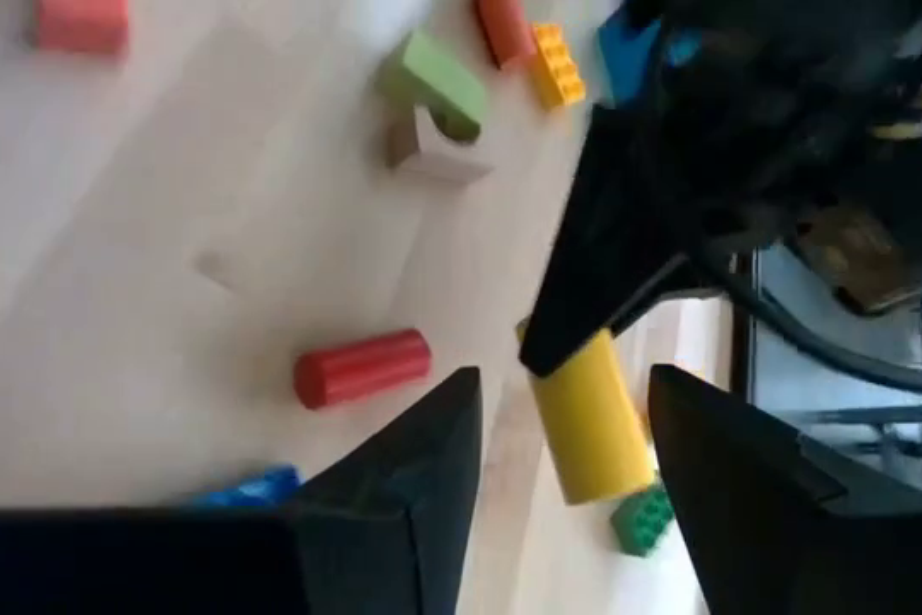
What's the minimum gripper opening that fits around the red cylinder @ (342, 374), in millimeters? Format: JSON
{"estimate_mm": 25}
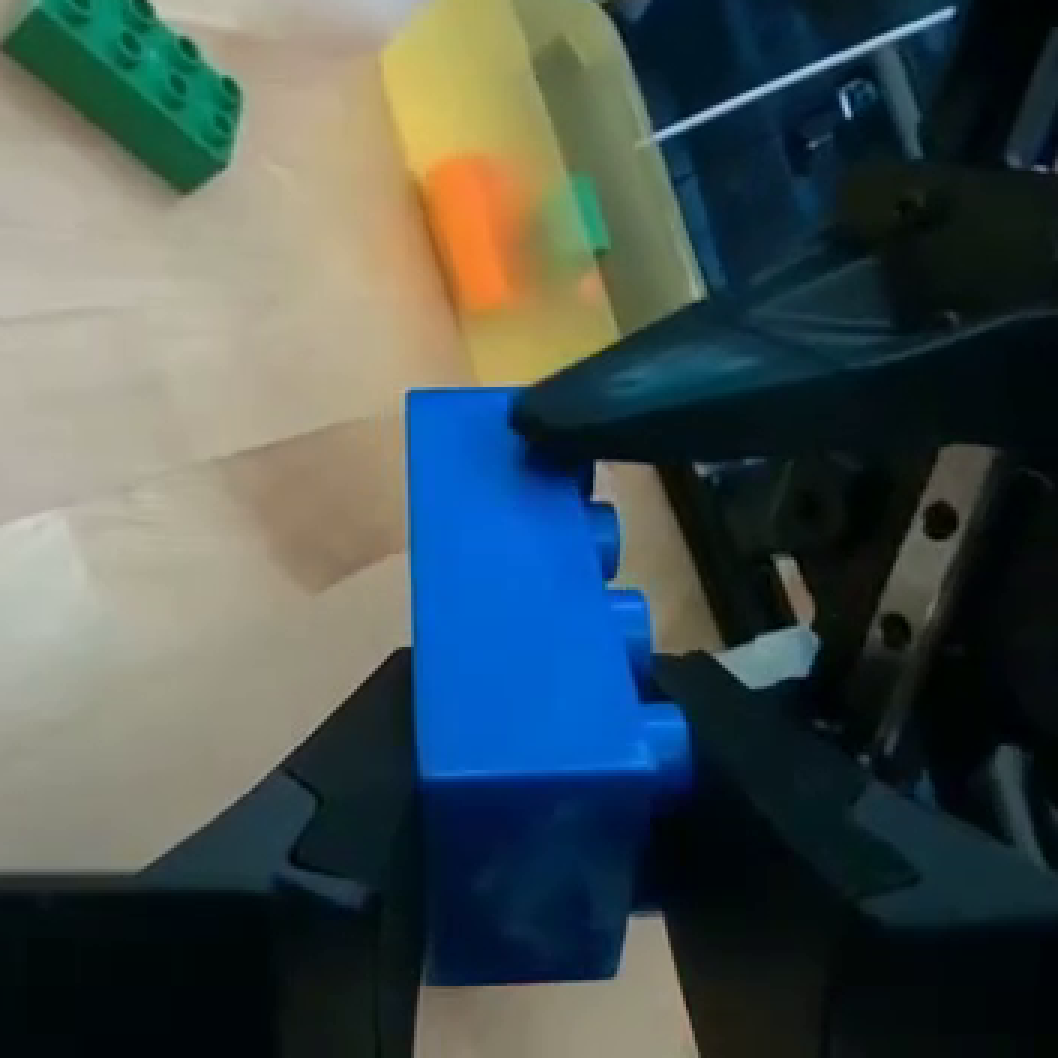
What's the minimum gripper opening that fits around the blue block @ (552, 759), in millimeters? Format: JSON
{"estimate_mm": 19}
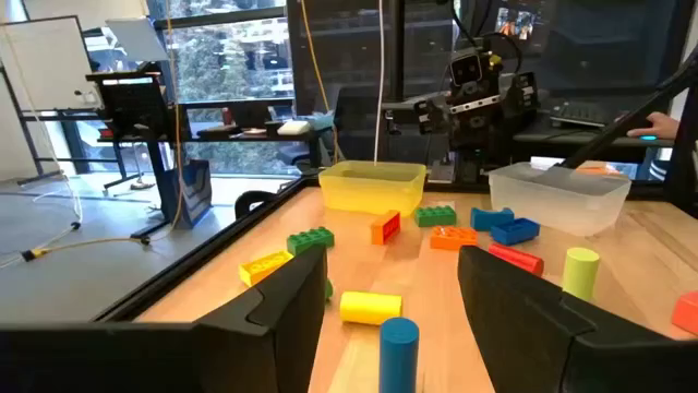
What's the minimum gripper opening that fits around the yellow cylinder @ (369, 309), in millimeters? Format: JSON
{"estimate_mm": 28}
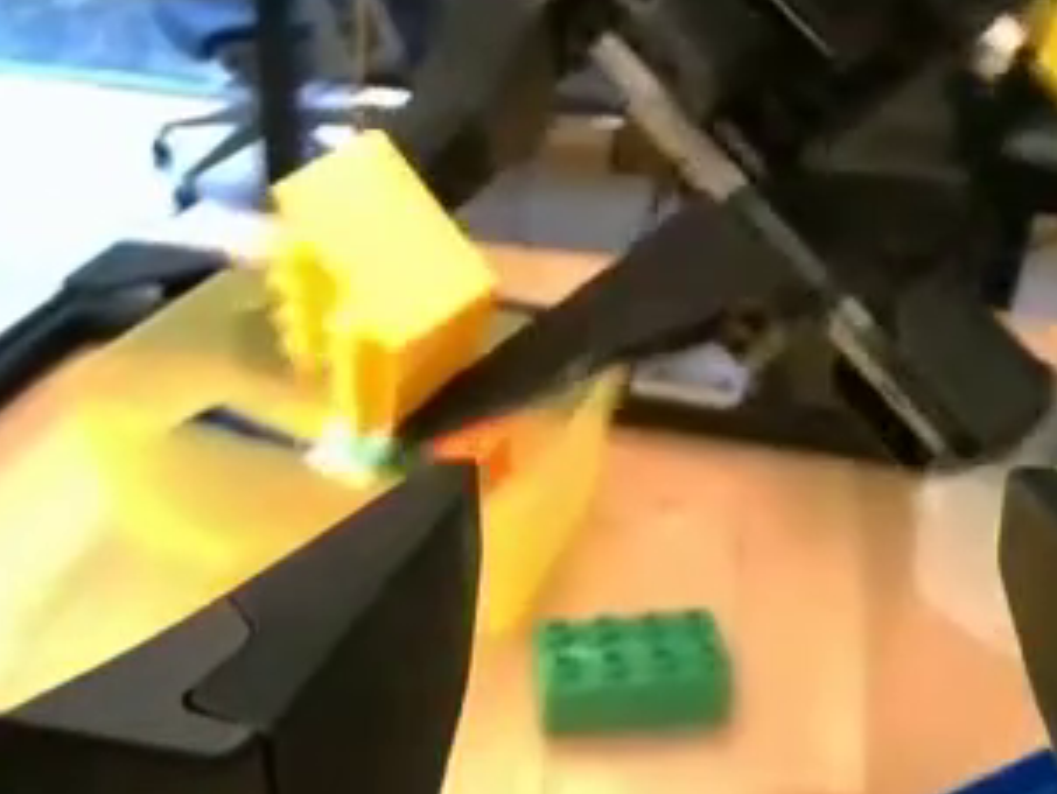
What's the minimum gripper opening that fits around the green brick @ (638, 676), in millimeters? Format: JSON
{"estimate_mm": 36}
